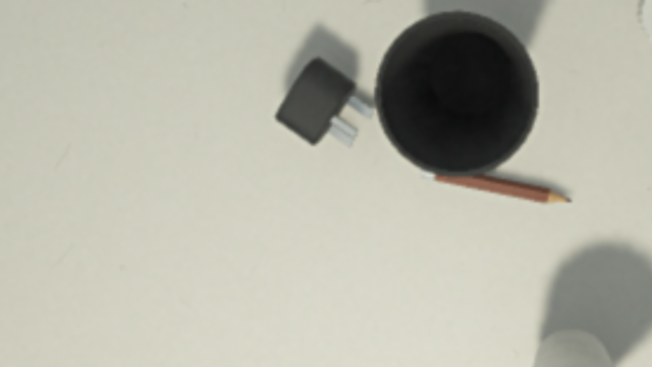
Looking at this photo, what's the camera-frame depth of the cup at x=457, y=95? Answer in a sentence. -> Along the camera's viewing axis, the cup at x=457, y=95 is 49.1 cm out.
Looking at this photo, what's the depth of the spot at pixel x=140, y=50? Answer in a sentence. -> Along the camera's viewing axis, the spot at pixel x=140, y=50 is 53.7 cm out.
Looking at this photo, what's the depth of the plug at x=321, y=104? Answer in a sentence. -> Along the camera's viewing axis, the plug at x=321, y=104 is 48.1 cm out.
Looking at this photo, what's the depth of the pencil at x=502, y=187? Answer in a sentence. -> Along the camera's viewing axis, the pencil at x=502, y=187 is 49.1 cm out.
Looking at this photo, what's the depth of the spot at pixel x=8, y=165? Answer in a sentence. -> Along the camera's viewing axis, the spot at pixel x=8, y=165 is 57.8 cm out.
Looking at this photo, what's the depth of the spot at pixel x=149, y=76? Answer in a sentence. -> Along the camera's viewing axis, the spot at pixel x=149, y=76 is 53.9 cm out.
